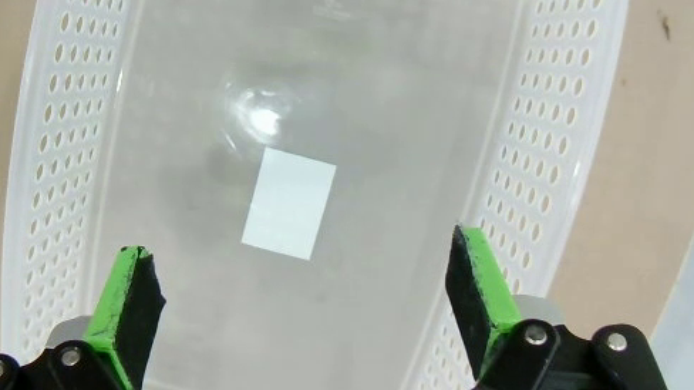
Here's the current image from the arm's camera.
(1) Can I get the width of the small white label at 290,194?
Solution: 3.5cm.
